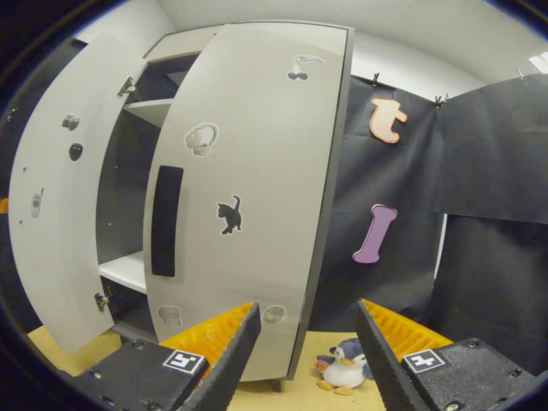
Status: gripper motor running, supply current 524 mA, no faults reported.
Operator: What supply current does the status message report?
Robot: 524 mA
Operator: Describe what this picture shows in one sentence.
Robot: A wide-angle view over a gripper's two orange-and-black fingers shows a pale cabinet decorated with stickers, with one door open, beside dark sheeting with two letter-like cutouts and a plush toy below.
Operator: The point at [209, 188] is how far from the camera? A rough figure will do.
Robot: about 31 cm
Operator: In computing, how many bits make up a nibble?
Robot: Four bits
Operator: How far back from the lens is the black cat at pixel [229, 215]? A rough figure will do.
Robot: about 32 cm
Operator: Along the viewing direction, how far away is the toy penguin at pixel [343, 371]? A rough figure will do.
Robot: about 41 cm
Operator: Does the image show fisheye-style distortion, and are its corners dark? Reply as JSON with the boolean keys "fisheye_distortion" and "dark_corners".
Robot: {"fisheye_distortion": true, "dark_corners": true}
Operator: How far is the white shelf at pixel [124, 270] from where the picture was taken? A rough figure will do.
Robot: about 43 cm
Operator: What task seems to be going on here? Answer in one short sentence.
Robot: A gripper seems to be working at a cabinet, perhaps opening or closing its doors.
